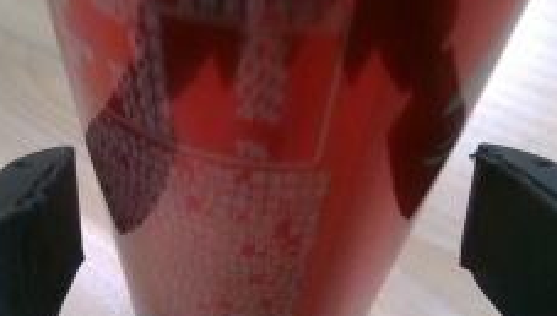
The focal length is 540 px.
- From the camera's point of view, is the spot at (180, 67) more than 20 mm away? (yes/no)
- Yes
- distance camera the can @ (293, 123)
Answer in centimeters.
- Approximately 5.1 cm
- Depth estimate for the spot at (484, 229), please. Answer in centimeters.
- Approximately 9.6 cm
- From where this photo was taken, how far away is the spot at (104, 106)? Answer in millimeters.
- Approximately 57 mm
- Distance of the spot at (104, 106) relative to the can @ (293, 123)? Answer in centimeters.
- Approximately 2.1 cm
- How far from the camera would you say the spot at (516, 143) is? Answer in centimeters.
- Approximately 19.8 cm
